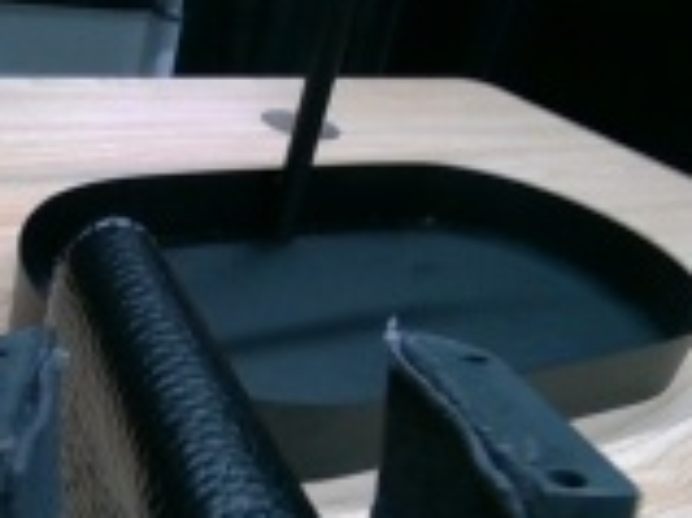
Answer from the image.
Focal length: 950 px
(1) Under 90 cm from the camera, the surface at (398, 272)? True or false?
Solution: True
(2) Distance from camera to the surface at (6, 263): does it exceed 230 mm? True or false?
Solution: True
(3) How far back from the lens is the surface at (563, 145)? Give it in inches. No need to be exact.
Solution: 28 in
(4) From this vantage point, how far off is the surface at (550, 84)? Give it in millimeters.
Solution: 1583 mm
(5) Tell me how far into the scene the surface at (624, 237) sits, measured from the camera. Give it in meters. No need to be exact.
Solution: 0.47 m
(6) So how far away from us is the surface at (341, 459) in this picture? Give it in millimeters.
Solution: 288 mm
